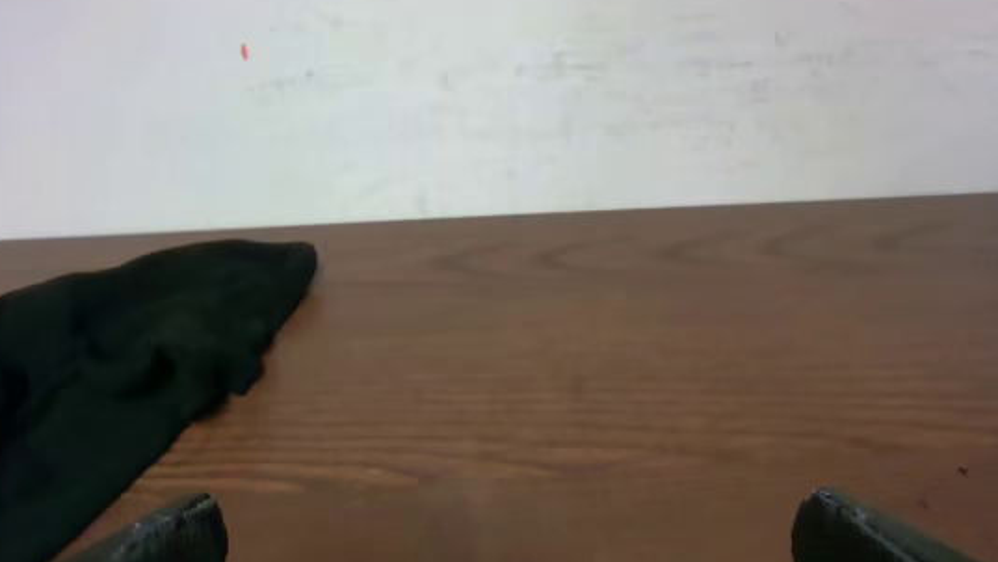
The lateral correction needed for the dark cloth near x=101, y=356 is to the left.
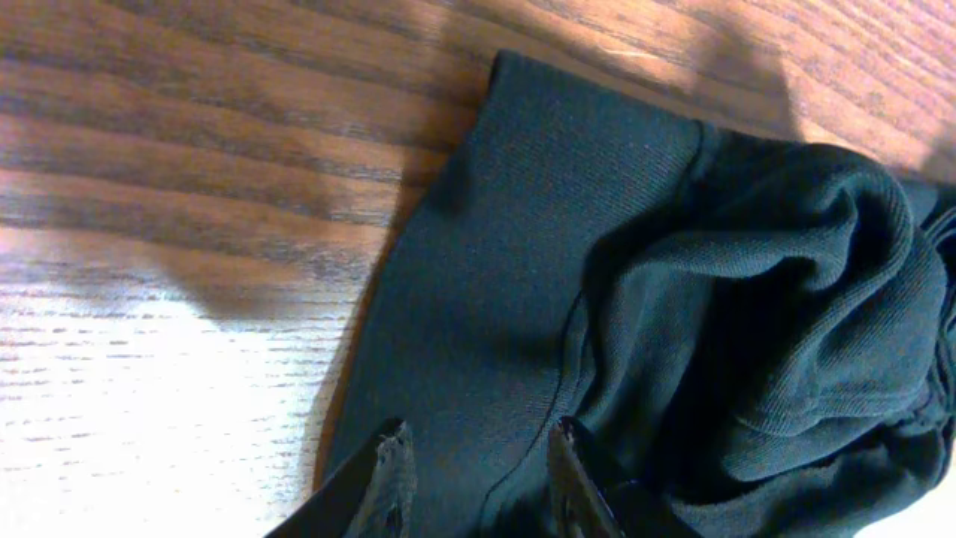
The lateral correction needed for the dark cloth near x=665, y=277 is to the right.
